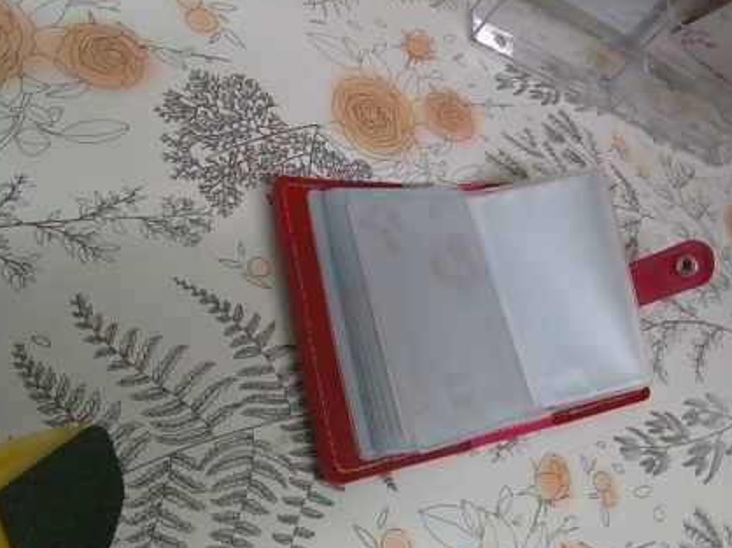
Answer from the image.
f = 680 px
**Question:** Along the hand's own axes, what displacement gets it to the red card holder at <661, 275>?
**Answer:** Right 102 millimeters / down 94 millimeters / forward 200 millimeters.

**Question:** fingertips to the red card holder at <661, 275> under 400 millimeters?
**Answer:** Yes.

